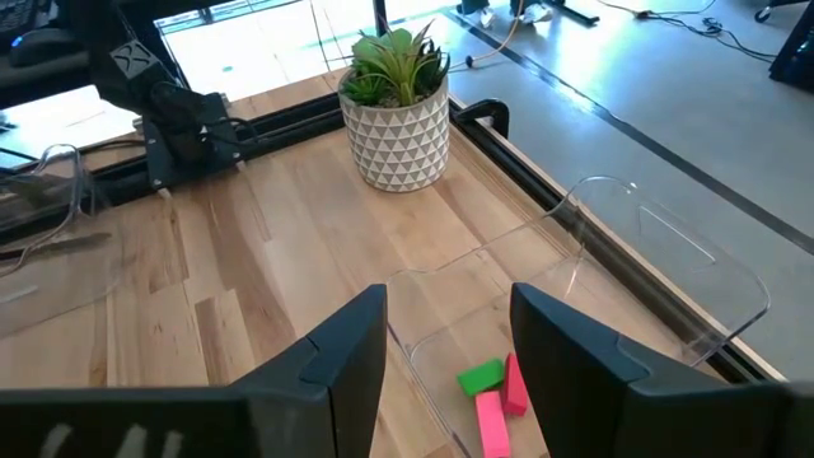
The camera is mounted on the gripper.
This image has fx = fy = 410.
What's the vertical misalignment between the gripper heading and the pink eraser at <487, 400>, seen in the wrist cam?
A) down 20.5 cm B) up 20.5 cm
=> A) down 20.5 cm
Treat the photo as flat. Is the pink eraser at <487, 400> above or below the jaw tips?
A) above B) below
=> B) below
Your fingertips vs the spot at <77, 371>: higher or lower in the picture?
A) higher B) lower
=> A) higher
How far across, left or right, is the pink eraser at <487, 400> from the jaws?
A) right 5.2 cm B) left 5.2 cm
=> A) right 5.2 cm
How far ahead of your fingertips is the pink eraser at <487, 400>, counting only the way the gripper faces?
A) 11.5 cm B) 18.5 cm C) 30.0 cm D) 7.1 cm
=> B) 18.5 cm
